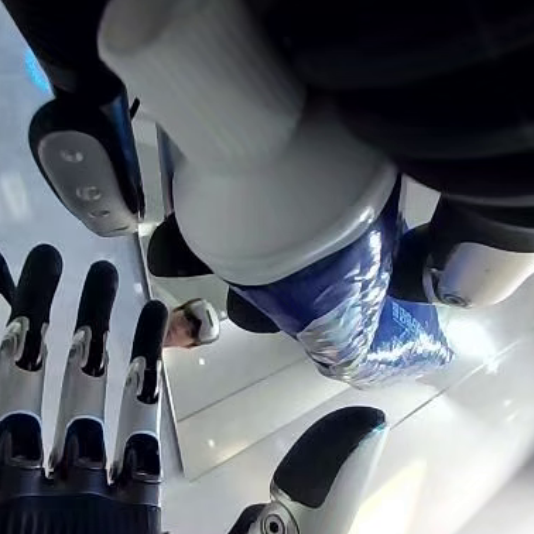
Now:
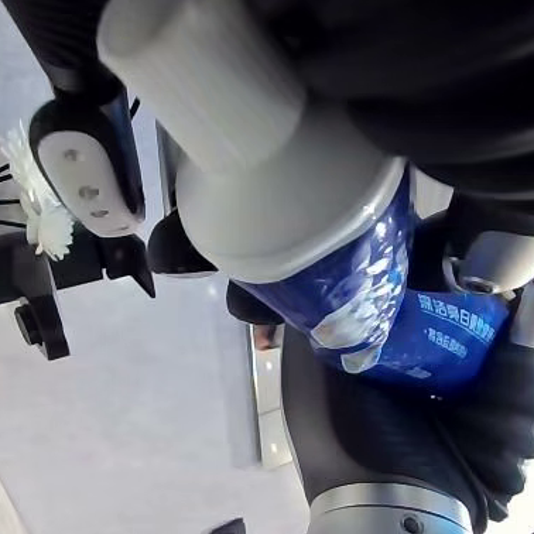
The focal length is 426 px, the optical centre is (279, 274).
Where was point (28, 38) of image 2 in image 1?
on the gripper
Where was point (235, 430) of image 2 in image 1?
hidden
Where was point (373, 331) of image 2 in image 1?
moved
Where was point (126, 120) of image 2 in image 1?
on the gripper
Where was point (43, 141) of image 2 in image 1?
on the gripper
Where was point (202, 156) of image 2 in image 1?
on the gripper
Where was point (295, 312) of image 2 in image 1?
on the gripper
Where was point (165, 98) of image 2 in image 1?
on the gripper
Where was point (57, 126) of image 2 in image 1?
on the gripper
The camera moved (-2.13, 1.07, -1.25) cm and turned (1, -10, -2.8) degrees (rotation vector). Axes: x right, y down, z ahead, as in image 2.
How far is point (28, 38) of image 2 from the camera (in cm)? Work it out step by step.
Same point in image 1: it moves with the camera, so can't triangulate
Depth by eye ≈ 7.2 cm
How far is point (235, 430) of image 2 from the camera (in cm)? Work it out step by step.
Same point in image 1: hidden, so can't triangulate
Depth by eye ≈ 51.8 cm
